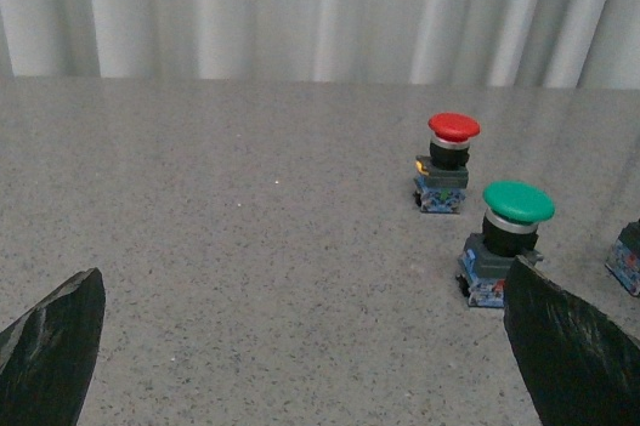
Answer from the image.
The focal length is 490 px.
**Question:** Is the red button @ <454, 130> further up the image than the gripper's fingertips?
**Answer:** Yes.

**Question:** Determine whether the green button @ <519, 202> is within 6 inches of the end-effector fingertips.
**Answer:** No

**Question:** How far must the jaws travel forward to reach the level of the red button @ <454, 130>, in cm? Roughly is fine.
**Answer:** 25 centimeters forward.

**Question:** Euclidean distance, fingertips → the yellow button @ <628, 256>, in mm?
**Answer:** 335 millimeters.

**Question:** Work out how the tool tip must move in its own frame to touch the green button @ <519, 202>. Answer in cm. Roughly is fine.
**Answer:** In the end effector's frame, the offset from the fingertips to the green button @ <519, 202> is 15 centimeters to the right, 9 centimeters down and 16 centimeters forward.

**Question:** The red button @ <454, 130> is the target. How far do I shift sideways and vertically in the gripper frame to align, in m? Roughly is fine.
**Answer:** In the gripper's own frame, pointing the fingers straight at the red button @ <454, 130> calls for a shift of 0.14 meters to the right and 0.08 meters down.

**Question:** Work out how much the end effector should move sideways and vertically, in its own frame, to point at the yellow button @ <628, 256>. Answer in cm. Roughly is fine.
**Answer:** It's 25 centimeters to the right and 14 centimeters down.

